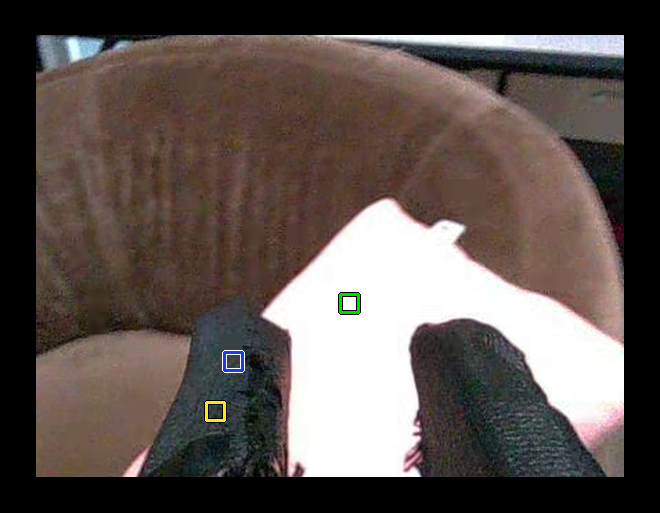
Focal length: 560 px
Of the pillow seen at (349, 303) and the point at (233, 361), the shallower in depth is the point at (233, 361).
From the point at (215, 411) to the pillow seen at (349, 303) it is 33.8 cm.
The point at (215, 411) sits 6.5 cm from the camera.
